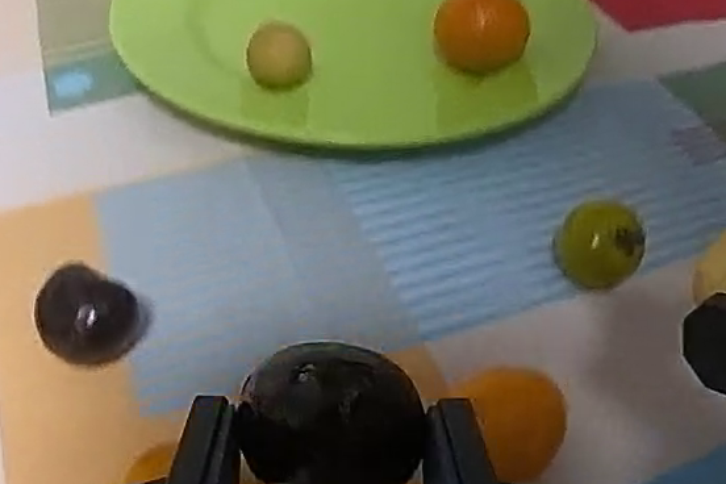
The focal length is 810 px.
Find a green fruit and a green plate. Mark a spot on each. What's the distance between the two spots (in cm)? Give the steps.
Green fruit: at (600, 245), depth ≈ 24.0 cm
Green plate: at (209, 8), depth ≈ 36.9 cm
Difference across the image ≈ 17.6 cm
Depth difference = 36.9 - 24.0 = 12.9 cm
Straight-line distance = √(difference across the image² + depth difference²) = √(17.6² + 12.9²) = 21.8 cm
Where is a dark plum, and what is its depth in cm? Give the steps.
Position in the image: (330, 429)
Edges: (236, 428), (429, 428)
Apparent size = 429 - 236 = 193 px
Real size ≈ 2.7 cm
Depth = focal length · real size / apparent size = 810 · 2.7 / 193 = 11.3 cm
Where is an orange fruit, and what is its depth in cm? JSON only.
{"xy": [518, 416], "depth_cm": 18.9}
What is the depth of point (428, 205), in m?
0.28
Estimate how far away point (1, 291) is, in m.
0.25
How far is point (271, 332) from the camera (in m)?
0.24
